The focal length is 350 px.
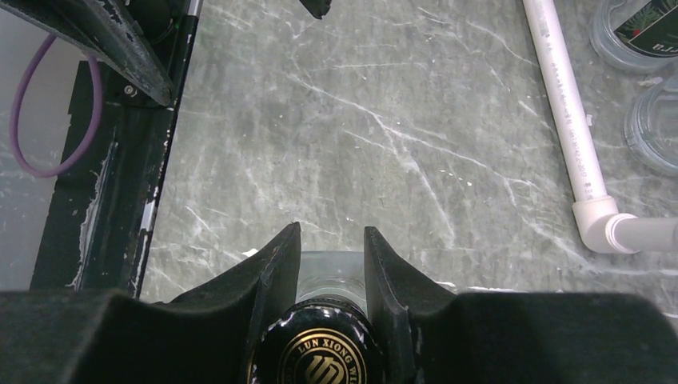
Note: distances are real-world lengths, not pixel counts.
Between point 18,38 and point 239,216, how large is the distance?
0.355m

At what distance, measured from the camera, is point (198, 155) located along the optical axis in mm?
378

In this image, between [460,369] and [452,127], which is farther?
[452,127]

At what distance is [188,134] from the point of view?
38.2 centimetres

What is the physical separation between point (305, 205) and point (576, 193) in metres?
0.261

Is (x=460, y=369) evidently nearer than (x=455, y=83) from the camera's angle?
Yes

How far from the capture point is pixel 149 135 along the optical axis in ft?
1.260

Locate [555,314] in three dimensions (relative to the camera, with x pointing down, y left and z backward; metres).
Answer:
(0.012, -0.020, -0.032)

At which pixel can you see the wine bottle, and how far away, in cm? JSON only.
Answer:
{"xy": [323, 361], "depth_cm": 7.6}

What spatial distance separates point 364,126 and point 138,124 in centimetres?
25.3

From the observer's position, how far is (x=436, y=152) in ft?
1.172

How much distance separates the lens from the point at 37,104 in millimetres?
399

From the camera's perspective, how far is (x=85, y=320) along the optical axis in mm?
32

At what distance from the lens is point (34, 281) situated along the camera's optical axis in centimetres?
36.6

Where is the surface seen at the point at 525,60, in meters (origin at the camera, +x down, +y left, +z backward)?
(-0.137, -0.191, -0.364)

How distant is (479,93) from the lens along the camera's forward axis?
0.363 m

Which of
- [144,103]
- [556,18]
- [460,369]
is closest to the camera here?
[460,369]

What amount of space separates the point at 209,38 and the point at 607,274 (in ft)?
1.589
